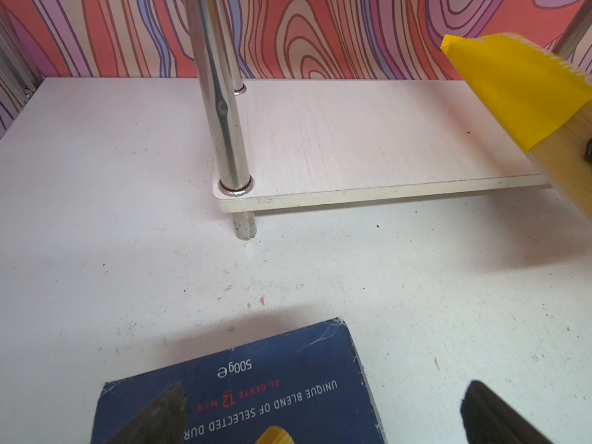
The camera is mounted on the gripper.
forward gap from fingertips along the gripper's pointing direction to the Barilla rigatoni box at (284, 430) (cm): 2.7
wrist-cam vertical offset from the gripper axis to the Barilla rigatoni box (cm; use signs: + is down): +5.9
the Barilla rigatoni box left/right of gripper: left
